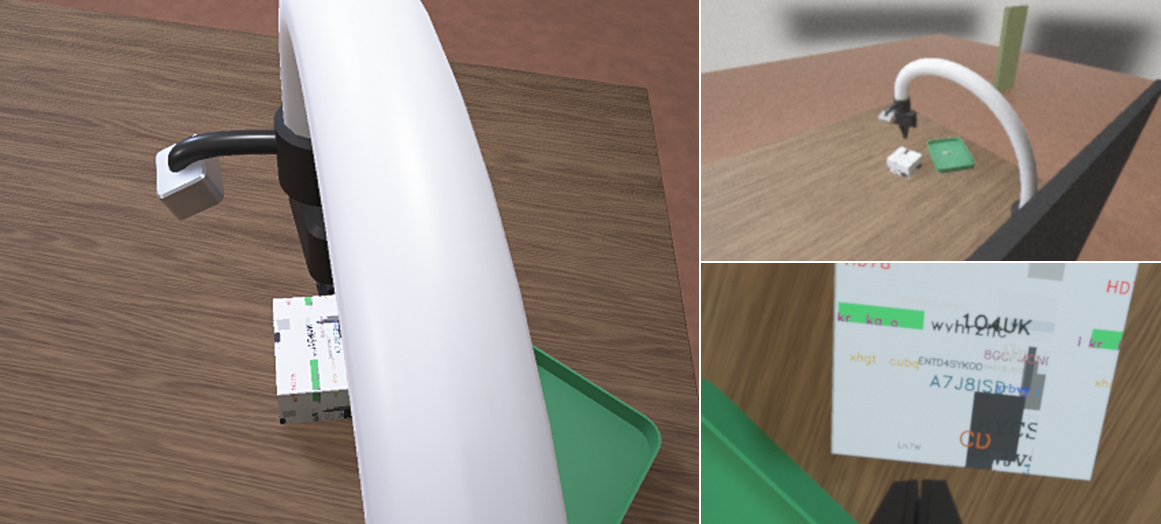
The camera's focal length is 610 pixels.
The spot at [744, 364]: more than 500 millimetres from the lens or not? (Y/N) N
which of the box seen at [975, 332] and the spot at [837, 470] does the camera see from farther away The spot at [837, 470]
How far from the camera would you say the spot at [918, 291] is? 192 millimetres
Does the spot at [794, 459] appear deeper in the image than the spot at [962, 279]? (Y/N) Y
How far is the box seen at [975, 332] to the spot at [918, 291]? 23 millimetres
What is the depth value of the spot at [1134, 361]? 253 millimetres
